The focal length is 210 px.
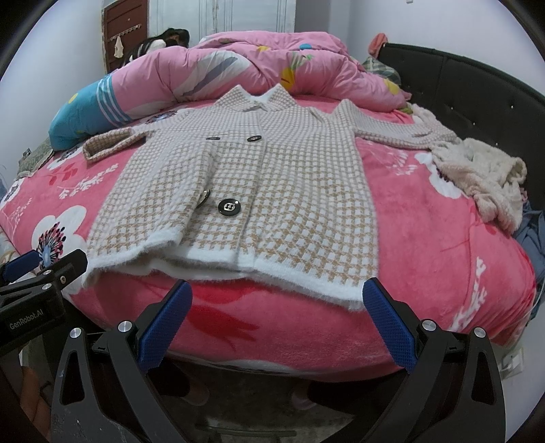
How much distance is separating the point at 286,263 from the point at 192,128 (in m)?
0.40

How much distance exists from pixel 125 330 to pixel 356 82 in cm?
89.0

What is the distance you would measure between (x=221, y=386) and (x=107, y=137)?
0.77 m

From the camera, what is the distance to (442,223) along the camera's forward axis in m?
0.26

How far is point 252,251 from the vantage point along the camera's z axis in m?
0.20

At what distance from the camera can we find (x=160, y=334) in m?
0.07

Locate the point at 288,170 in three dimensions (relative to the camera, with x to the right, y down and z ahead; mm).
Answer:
(15, -80, 307)

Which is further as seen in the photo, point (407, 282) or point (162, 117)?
point (162, 117)

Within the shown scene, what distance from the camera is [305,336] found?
179mm

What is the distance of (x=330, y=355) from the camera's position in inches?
7.03

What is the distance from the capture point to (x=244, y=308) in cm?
18.5

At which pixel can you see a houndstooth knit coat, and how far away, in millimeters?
(273, 191), 265 millimeters

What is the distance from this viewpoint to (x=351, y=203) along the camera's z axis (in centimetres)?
25.3

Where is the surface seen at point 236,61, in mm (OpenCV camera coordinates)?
(-150, -583, 578)

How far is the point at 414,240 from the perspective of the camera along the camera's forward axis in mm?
232

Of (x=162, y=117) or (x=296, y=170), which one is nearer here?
(x=296, y=170)

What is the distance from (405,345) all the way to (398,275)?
0.16 metres

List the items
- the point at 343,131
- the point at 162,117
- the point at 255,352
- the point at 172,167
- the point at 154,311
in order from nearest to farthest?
the point at 154,311
the point at 255,352
the point at 172,167
the point at 343,131
the point at 162,117
